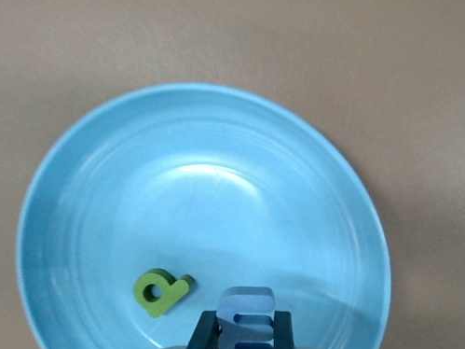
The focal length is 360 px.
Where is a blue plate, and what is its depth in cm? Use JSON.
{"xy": [203, 181], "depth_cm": 20.0}
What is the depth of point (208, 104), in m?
0.179
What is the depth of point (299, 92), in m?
0.191
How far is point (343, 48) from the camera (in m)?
0.185
